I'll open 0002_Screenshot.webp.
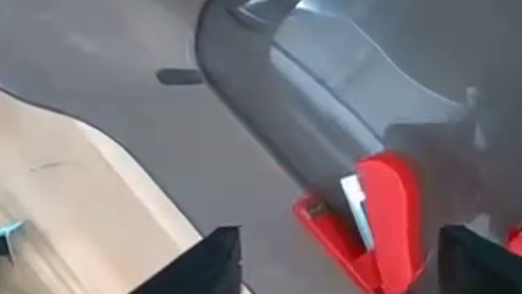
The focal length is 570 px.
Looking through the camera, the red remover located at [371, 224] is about 6.1 in away.
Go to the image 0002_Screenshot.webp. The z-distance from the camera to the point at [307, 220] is 6.8 in.
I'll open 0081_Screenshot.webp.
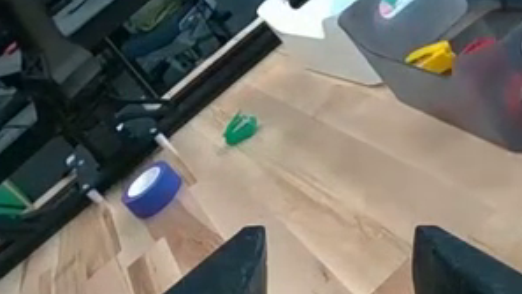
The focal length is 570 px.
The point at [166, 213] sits 22.4 in from the camera.
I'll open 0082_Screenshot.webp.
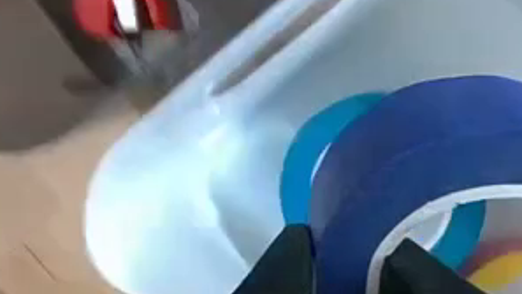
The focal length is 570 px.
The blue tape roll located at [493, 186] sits 3.4 in from the camera.
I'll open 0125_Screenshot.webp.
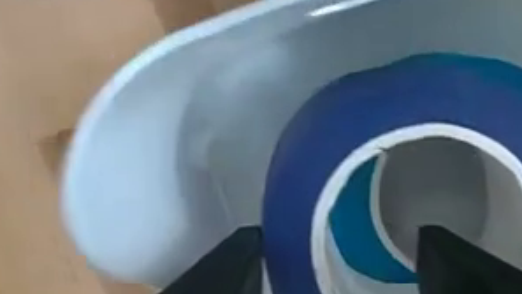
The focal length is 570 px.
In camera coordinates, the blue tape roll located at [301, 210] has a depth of 3.9 in.
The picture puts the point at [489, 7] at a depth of 5.3 in.
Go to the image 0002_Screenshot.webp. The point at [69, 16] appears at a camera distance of 6.1 in.
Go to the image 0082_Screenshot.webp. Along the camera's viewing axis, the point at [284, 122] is 7.5 in out.
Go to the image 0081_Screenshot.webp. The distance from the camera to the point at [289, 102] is 23.5 in.
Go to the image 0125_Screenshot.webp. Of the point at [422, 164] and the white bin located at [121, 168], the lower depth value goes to the white bin located at [121, 168].
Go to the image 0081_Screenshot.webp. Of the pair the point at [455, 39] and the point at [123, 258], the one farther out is the point at [123, 258].
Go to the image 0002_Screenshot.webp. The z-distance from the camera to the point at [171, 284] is 3.1 in.
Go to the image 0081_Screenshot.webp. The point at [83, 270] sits 23.1 in from the camera.
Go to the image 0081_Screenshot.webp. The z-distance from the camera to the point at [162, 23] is 137.8 in.
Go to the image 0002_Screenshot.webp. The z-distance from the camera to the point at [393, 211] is 6.0 in.
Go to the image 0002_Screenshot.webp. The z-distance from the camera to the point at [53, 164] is 9.1 in.
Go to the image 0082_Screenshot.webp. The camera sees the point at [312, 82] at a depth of 7.4 in.
